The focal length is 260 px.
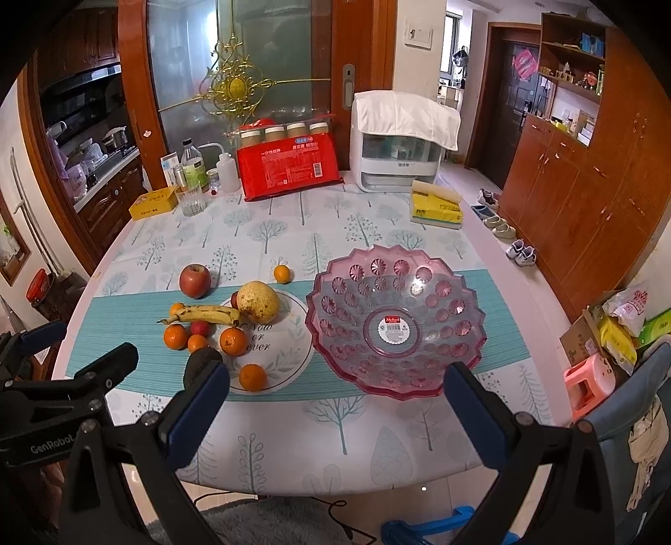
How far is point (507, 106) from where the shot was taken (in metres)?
1.892

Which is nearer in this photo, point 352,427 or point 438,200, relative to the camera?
point 352,427

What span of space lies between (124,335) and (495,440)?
0.588 meters

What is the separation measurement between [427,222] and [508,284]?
0.256 metres

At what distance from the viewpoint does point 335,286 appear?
1.371ft

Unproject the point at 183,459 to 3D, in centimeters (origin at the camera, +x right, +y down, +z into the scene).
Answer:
(-5.5, 6.1, 6.4)

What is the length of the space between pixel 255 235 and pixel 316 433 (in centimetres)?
45.3

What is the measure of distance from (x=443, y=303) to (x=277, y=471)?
370 millimetres

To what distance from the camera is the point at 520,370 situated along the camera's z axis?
1.162 feet

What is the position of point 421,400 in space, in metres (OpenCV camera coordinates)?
(0.126, 0.165, 0.338)

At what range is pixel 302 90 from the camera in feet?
2.086

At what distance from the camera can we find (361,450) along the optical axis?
0.293 meters

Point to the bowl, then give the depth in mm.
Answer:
(396,321), 424 mm

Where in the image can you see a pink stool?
(589, 384)

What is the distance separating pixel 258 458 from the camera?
0.918ft

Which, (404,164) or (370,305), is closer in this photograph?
(370,305)

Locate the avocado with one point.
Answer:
(201, 365)

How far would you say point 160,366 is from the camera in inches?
13.99

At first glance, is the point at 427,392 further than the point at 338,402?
No

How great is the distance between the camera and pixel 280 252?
53.9 cm
